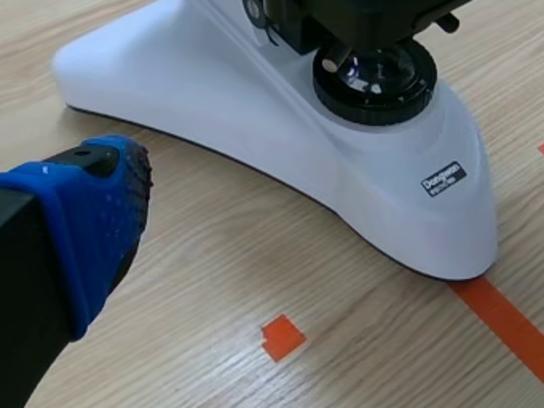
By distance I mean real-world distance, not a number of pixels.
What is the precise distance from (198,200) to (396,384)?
6.19 inches

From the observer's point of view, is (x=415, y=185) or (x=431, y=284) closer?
(x=415, y=185)

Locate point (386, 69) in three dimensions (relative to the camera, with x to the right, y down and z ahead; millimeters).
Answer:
(58, -68, 308)

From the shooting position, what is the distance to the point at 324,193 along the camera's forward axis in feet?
1.12

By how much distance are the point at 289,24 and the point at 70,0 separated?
342 millimetres

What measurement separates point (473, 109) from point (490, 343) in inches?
6.64

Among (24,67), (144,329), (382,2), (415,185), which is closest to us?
(382,2)

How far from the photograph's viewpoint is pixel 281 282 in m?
0.35

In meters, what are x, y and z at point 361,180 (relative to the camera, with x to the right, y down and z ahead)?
(0.045, -0.012, 0.311)

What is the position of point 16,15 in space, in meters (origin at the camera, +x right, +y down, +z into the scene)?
(-0.201, -0.150, 0.500)

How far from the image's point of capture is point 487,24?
46.5cm

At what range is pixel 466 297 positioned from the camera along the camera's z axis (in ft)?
1.10

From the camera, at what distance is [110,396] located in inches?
12.47

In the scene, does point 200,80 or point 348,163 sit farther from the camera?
point 200,80

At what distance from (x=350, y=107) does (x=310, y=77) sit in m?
0.03

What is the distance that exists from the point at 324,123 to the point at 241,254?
9.2 centimetres

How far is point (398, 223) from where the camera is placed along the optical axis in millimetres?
312

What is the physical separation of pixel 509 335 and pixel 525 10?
27.9cm

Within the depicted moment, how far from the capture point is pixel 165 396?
0.32m

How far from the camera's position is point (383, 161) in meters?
0.31

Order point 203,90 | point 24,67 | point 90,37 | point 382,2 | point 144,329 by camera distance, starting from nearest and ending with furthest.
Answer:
point 382,2 → point 144,329 → point 203,90 → point 90,37 → point 24,67

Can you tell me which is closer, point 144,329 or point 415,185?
point 415,185

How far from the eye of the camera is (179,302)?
0.34 m
